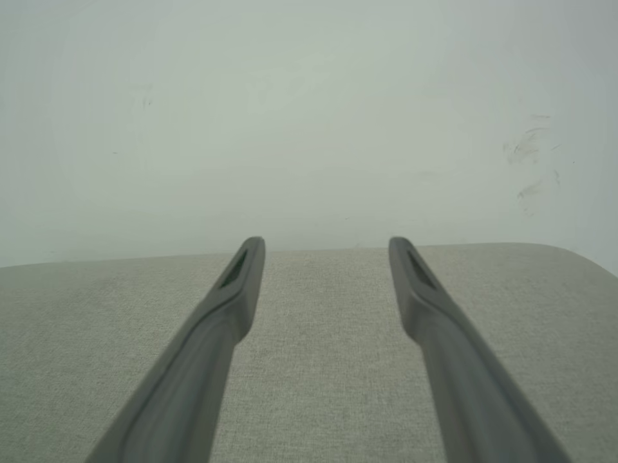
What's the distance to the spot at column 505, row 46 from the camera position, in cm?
The camera sees the spot at column 505, row 46 at a depth of 51.1 cm.
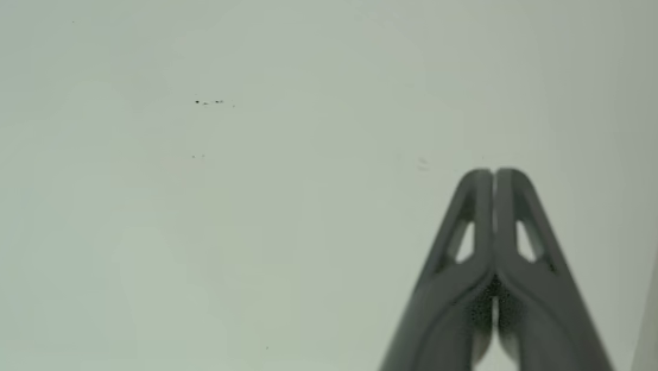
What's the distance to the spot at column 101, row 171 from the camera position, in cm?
The camera sees the spot at column 101, row 171 at a depth of 71.2 cm.
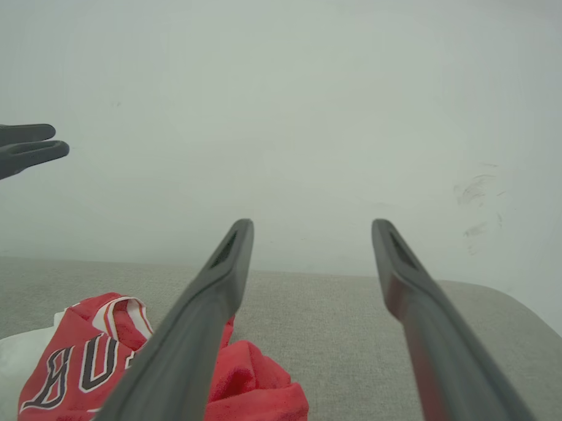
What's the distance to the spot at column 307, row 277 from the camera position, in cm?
The camera sees the spot at column 307, row 277 at a depth of 47.6 cm.
